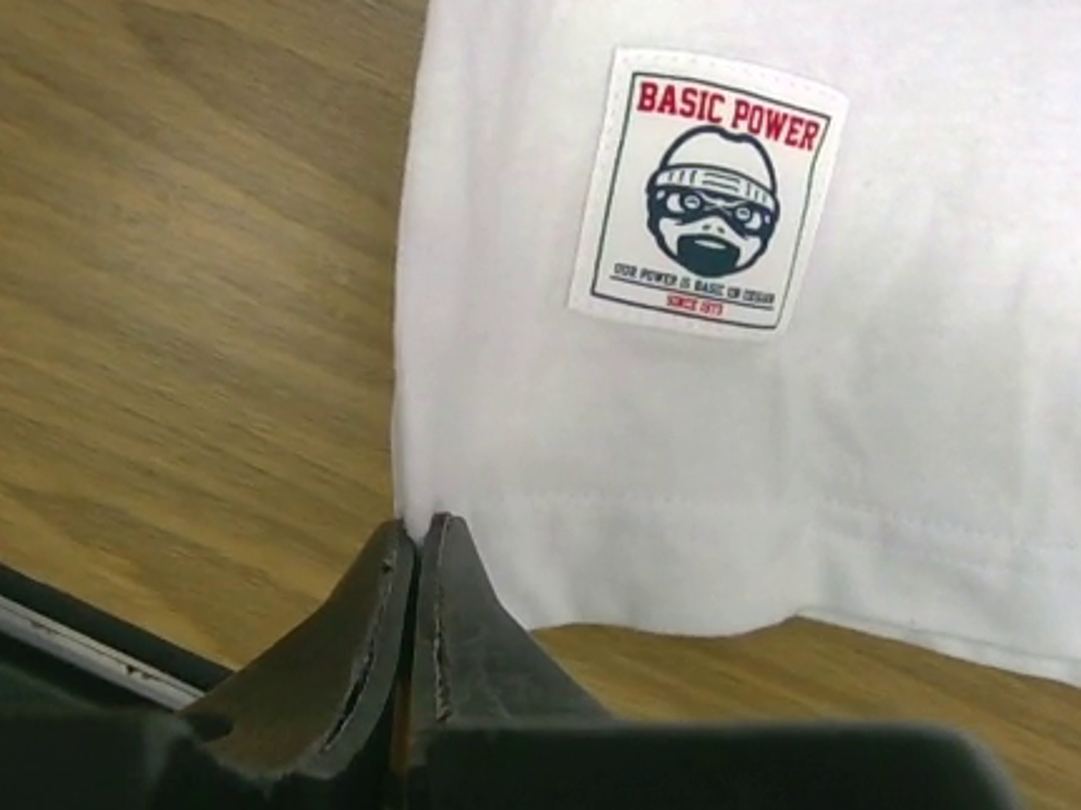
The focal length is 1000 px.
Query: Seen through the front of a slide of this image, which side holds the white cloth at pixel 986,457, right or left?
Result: right
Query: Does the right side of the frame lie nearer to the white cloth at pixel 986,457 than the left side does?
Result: yes
